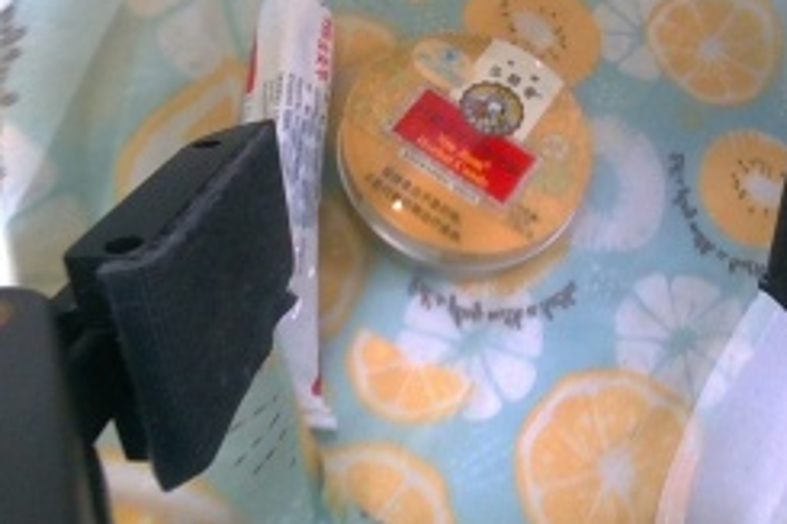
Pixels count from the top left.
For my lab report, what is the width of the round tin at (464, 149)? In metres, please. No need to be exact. 0.07 metres
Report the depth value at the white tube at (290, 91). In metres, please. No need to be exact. 0.19 metres
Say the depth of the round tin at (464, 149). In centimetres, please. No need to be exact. 19 centimetres
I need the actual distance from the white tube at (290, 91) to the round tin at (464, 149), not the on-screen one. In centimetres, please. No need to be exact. 5 centimetres
